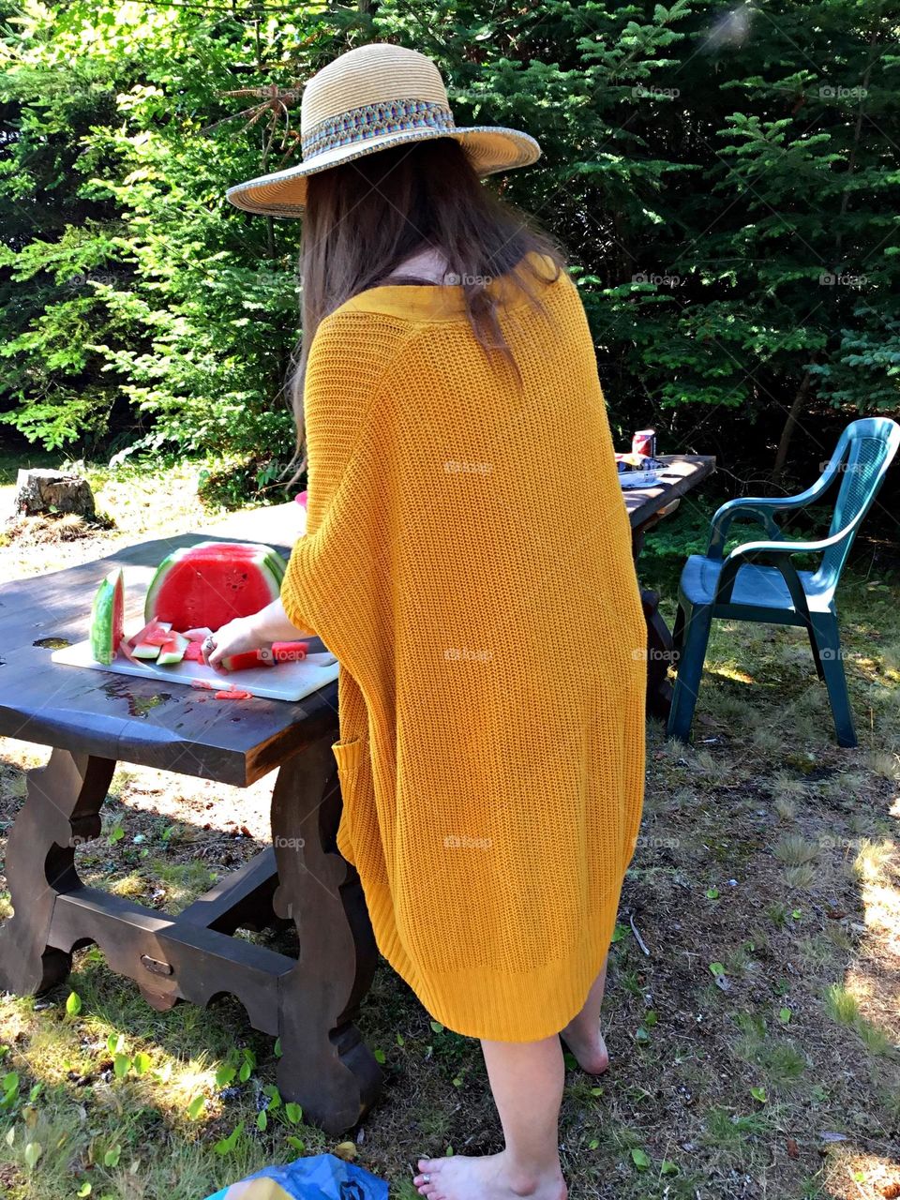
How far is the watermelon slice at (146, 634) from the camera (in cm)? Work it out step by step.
Opposite edges: (127, 641), (168, 638)
Physical size ≈ 8.0 cm
Size in the image = √((168 − 127)² + (641 − 638)²) = 41 px
Focal length ≈ 910 px
Distance from the camera = focal length × physical size ÷ size in the image = 910 × 8.0 ÷ 41 = 177.6 cm
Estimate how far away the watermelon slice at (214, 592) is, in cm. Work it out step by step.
Opposite edges: (148, 588), (280, 588)
Physical size ≈ 26.4 cm
Size in the image = 280 − 148 = 132 px
Distance from the camera = focal length × physical size ÷ size in the image = 910 × 26.4 ÷ 132 = 182.0 cm
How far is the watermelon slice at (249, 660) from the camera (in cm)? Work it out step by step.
Opposite edges: (222, 663), (274, 656)
Physical size ≈ 9.7 cm
Size in the image = √((274 − 222)² + (663 − 656)²) = 52 px
Distance from the camera = focal length × physical size ÷ size in the image = 910 × 9.7 ÷ 52 = 169.8 cm
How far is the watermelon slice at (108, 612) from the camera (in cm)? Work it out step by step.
Opposite edges: (107, 576), (107, 666)
Physical size ≈ 16.8 cm
Size in the image = 666 − 576 = 90 px
Distance from the camera = focal length × physical size ÷ size in the image = 910 × 16.8 ÷ 90 = 169.9 cm
